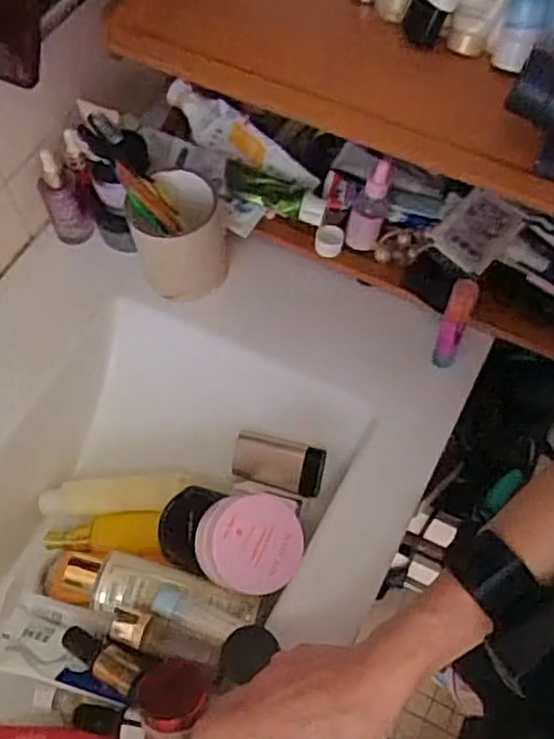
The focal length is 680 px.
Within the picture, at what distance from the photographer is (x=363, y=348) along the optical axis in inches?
25.66

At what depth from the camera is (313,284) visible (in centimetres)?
67.7

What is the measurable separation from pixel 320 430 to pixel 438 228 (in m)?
0.225

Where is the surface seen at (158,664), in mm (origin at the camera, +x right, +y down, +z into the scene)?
(-89, 223, 493)

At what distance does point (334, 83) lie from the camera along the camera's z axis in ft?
1.824

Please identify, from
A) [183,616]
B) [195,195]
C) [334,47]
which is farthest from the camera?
[195,195]

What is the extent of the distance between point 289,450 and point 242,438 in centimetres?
4.7

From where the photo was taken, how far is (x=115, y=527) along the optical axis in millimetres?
639

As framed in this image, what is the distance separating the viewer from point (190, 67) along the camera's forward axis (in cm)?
58.6

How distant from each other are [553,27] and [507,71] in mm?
44

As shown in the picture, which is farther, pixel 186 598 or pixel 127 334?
pixel 127 334

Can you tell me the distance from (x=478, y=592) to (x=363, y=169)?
454 millimetres

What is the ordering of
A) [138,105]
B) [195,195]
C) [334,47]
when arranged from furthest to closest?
1. [138,105]
2. [195,195]
3. [334,47]

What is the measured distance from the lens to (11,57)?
531 millimetres

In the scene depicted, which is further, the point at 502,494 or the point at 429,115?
the point at 502,494

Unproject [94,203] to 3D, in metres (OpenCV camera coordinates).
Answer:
(-0.177, -0.158, 0.680)

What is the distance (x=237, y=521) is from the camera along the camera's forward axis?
1.710 feet

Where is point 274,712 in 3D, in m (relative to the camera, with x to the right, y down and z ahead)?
(-0.001, 0.208, 0.393)

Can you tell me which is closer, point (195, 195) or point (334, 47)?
point (334, 47)

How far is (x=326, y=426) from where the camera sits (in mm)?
647

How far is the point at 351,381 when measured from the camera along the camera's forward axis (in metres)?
0.641

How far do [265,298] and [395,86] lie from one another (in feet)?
0.720

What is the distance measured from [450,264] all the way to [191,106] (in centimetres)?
29.6
